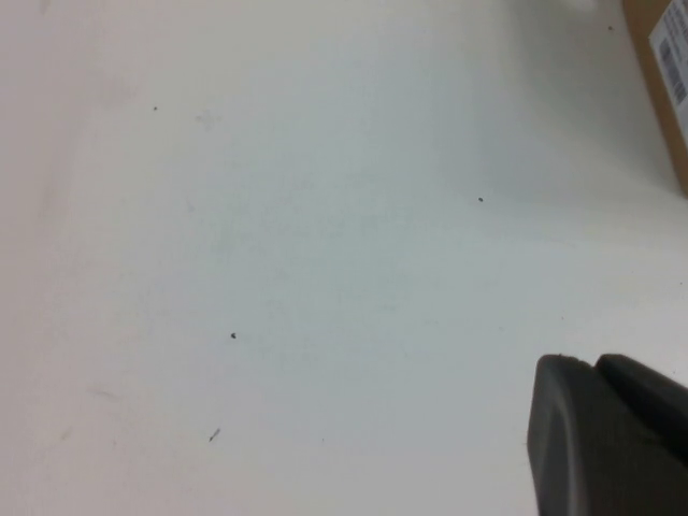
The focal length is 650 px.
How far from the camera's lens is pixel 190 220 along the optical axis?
14.20 inches

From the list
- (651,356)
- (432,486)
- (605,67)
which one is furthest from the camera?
(605,67)

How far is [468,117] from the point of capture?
416 mm

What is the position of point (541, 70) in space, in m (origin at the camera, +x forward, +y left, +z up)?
(0.442, -0.135, 0.136)

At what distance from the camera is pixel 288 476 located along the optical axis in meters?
0.306

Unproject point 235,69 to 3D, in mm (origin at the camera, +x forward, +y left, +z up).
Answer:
(413, 66, 128)

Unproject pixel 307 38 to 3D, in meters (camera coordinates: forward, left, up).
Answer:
(0.432, 0.021, 0.154)

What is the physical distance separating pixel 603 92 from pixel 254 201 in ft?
0.811

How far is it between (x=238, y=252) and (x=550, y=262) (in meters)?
0.177

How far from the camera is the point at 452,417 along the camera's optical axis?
327 mm

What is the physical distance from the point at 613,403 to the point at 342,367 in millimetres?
246

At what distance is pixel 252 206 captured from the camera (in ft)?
1.212

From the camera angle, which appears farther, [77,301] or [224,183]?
[224,183]

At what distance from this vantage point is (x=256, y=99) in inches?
15.90

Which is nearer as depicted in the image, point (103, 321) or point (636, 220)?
point (103, 321)

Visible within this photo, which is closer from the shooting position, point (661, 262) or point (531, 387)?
point (531, 387)

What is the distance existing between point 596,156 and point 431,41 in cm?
13.3

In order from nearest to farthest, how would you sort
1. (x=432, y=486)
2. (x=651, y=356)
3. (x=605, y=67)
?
(x=432, y=486), (x=651, y=356), (x=605, y=67)

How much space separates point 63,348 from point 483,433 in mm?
210

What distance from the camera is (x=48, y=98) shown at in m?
0.386

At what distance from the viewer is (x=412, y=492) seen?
12.16 inches

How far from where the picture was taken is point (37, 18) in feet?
1.350

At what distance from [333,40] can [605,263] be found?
223mm
